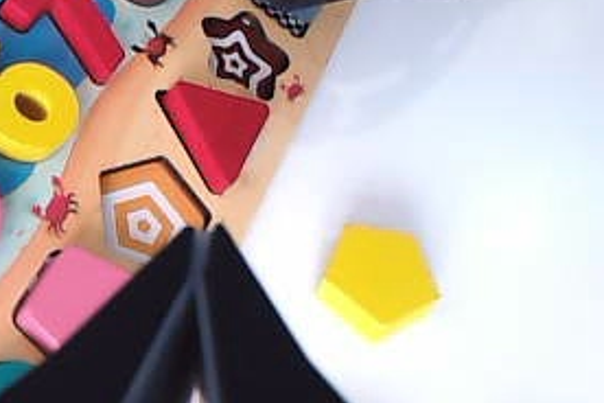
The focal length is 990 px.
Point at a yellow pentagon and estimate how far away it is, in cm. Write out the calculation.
Pixel: (377, 281)
Endpoints: (337, 244), (423, 312)
Apparent span = √((423 − 337)² + (312 − 244)²) = 110 px
Actual span ≈ 3.3 cm
Depth = focal length × actual span ÷ apparent span = 990 × 3.3 ÷ 110 = 29.7 cm
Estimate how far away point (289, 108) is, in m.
0.35
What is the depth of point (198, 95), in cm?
32.2
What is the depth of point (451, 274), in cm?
32.6
